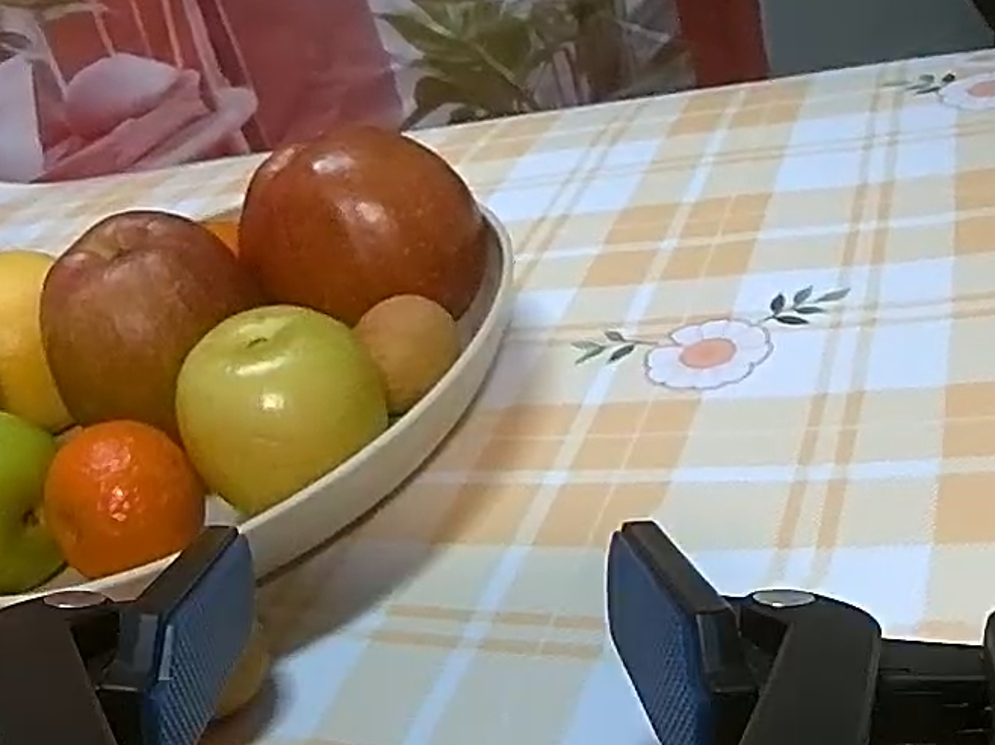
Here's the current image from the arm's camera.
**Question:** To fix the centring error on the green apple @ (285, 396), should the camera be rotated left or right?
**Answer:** left

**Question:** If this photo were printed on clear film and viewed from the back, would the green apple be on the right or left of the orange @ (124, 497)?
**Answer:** left

